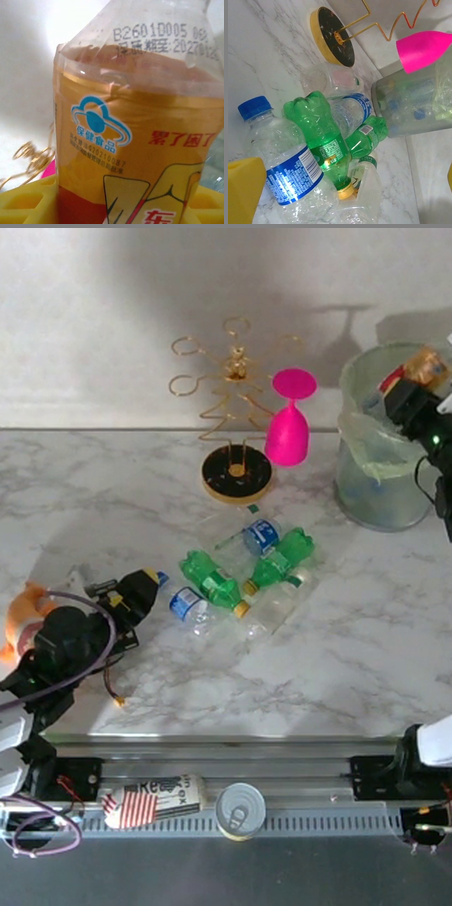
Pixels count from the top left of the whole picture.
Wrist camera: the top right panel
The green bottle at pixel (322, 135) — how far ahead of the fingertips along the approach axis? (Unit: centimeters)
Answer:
about 12.3 centimeters
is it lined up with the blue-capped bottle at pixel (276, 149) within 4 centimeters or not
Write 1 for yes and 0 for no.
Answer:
0
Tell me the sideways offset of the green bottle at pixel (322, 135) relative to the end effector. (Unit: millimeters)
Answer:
45 millimeters to the left
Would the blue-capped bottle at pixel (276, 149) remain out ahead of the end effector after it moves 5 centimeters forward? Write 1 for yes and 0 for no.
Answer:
1
